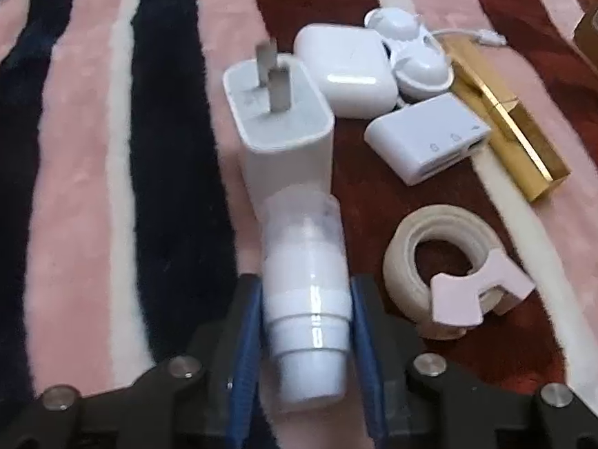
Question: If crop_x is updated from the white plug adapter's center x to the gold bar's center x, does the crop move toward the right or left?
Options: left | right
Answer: right

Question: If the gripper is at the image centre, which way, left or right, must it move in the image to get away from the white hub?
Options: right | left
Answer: left

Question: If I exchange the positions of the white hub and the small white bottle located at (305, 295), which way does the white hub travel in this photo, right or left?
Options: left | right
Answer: left

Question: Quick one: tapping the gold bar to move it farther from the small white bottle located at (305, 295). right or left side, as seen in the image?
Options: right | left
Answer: left

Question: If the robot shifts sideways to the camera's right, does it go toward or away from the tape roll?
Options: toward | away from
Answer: toward

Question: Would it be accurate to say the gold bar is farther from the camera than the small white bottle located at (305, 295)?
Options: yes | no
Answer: yes

